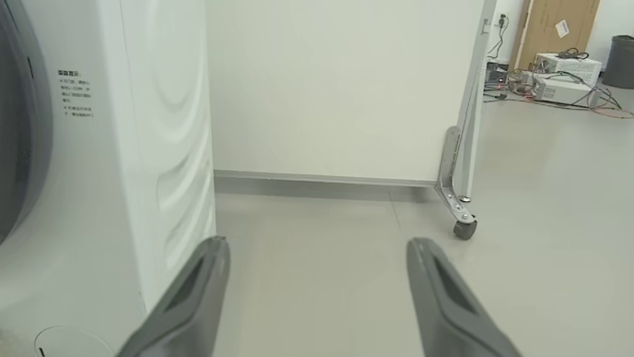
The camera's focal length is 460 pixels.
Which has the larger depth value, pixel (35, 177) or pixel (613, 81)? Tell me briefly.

Between pixel (35, 177) and pixel (613, 81), the one lying at greater depth is pixel (613, 81).

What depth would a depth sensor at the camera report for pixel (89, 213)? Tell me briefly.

The distance between the lens and pixel (89, 213) is 0.459 m.

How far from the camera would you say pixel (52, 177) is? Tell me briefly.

Seen from the camera, pixel (52, 177) lies at a depth of 0.440 m.

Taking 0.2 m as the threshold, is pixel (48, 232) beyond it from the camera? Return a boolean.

true

